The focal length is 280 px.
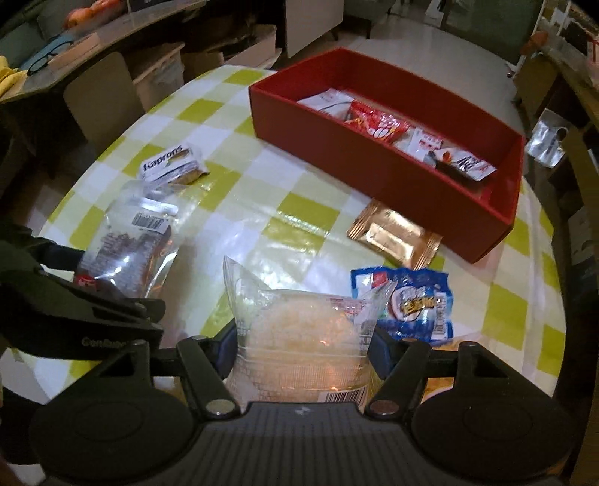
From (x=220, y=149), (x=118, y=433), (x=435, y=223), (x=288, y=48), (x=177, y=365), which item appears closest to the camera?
(x=118, y=433)

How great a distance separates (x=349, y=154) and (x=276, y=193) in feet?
0.264

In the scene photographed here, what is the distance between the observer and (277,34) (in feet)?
2.104

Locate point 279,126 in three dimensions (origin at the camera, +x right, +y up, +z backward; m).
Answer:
(-0.023, 0.138, -0.264)

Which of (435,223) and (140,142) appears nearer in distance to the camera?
(435,223)

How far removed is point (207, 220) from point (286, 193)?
8.0 cm

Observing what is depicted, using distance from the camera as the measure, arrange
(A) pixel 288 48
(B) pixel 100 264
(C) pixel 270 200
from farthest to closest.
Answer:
(A) pixel 288 48 → (C) pixel 270 200 → (B) pixel 100 264

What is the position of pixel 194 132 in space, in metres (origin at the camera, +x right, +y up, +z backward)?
(-0.139, 0.163, -0.312)

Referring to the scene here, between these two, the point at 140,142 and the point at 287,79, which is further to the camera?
the point at 140,142

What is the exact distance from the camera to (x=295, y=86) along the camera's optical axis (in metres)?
0.294

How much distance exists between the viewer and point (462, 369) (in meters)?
0.066

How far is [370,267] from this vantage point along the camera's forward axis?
0.232 metres

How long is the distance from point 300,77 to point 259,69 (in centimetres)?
16.3

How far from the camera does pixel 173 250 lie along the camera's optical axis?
19.9 cm

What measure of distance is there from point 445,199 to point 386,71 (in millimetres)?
227

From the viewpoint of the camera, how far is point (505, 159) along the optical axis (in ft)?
0.887

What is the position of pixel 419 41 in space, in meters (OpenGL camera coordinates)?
(0.693, 1.283, -1.149)

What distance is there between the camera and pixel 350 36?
1.075 metres

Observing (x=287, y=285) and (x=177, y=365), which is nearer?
(x=177, y=365)

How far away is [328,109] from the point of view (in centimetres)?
28.7

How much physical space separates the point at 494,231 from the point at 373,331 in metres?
0.151

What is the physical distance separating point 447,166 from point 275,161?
192 millimetres

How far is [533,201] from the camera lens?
294 millimetres
